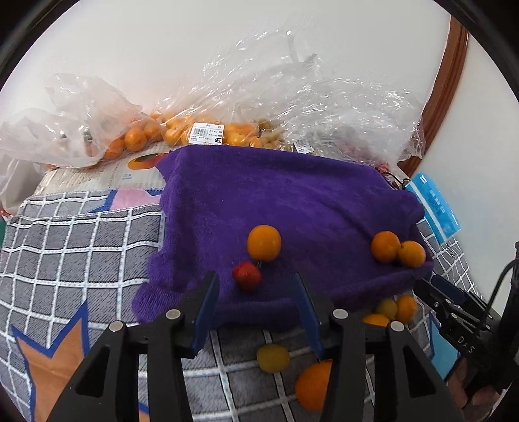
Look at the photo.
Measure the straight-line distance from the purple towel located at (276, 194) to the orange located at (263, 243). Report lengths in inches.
4.0 in
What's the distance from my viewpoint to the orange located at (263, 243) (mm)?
171 mm
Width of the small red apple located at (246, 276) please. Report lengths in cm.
2.1 cm
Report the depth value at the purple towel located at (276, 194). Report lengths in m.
0.255 m
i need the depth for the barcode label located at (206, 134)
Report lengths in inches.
11.0 in
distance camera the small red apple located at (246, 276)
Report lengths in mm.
154 mm
